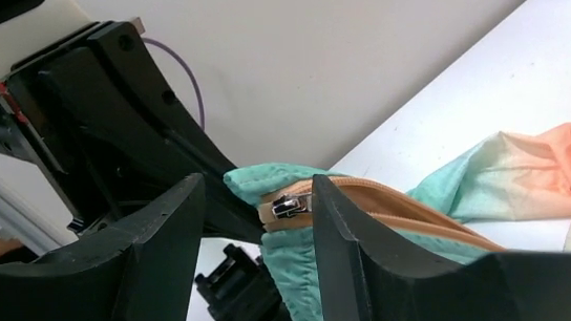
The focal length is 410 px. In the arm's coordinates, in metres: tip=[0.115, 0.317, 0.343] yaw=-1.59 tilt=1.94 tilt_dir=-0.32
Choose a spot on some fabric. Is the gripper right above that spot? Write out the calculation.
Fabric: at (513, 176)
Spot straight below the gripper: below the picture
Gap right in the picture ≈ 0.131 m
Gap up in the picture ≈ 0.292 m
Picture right, in the arm's axes = (cos(yaw), sin(yaw)) = (cos(-1.59), sin(-1.59)) = (-0.019, -1.000)
Picture up, in the arm's axes = (-sin(yaw), cos(yaw)) = (1.000, -0.019)
Move = gap right * picture right + gap up * picture up = 0.131 * (-0.019, -1.000) + 0.292 * (1.000, -0.019) = (0.290, -0.137) m
Goal = tip + move = (0.115, 0.317) + (0.290, -0.137) = (0.405, 0.180) m
Length of the move = sqrt(0.290^2 + (-0.137)^2) = 0.321 m
Lined up (within 0.02 m)? 0.321 >= 0.02, so no
